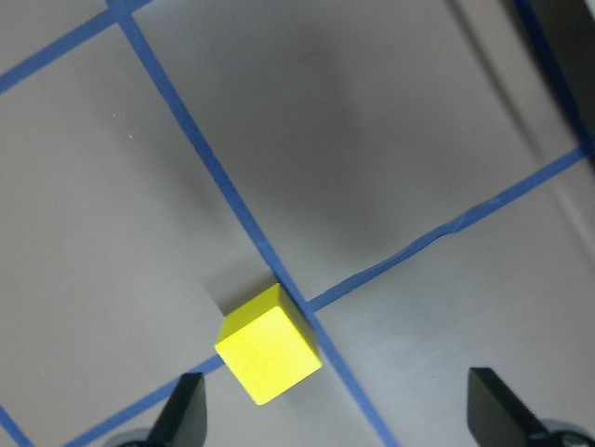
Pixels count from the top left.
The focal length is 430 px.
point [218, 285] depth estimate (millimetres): 313
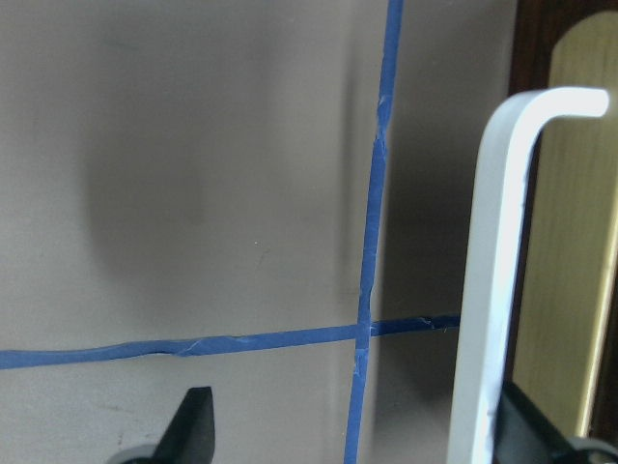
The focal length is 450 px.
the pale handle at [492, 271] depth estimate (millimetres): 146
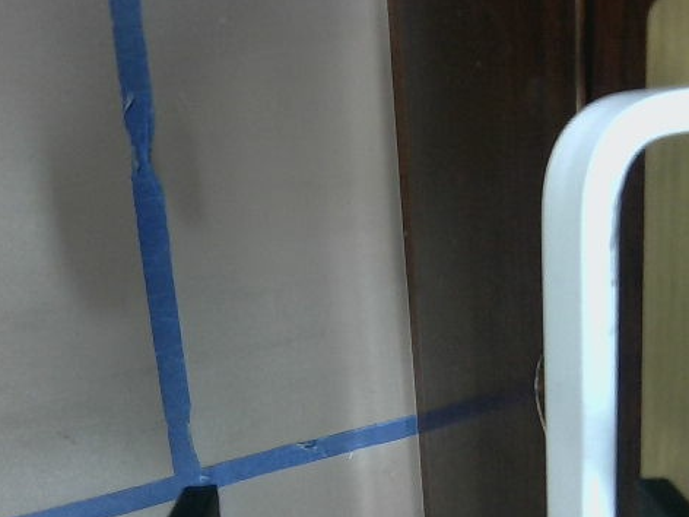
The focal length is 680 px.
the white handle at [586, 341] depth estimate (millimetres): 123
